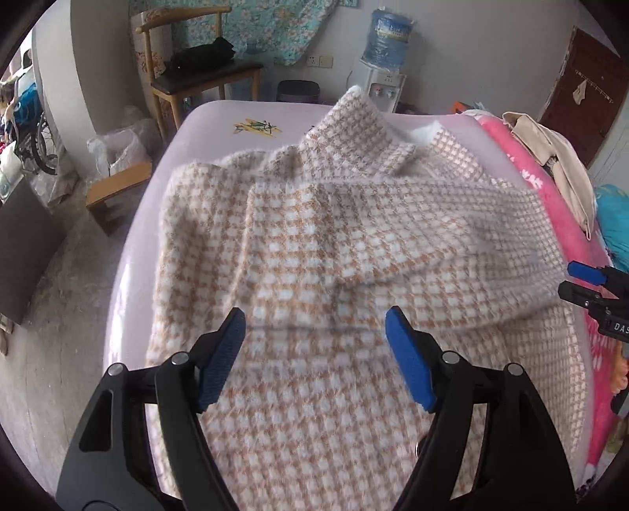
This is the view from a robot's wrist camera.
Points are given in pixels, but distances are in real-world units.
Calculate the distance from pixel (307,254) to pixel (438,236).

About 10.6 centimeters

Estimate the distance between the camera and pixel (390,96).

About 124.6 centimeters

For this image, determine the depth of pixel (307,254).

About 16.2 centimeters

Estimate how far from the lens pixel (451,92) is.

About 139.3 centimeters

Please report the distance between the lens and pixel (448,340).

About 15.3 centimeters

Compute the norm of the vector from pixel (448,340) to pixel (451,92).

About 206.4 centimeters

Depth of pixel (389,365) from the viewer?

About 14.4 centimeters

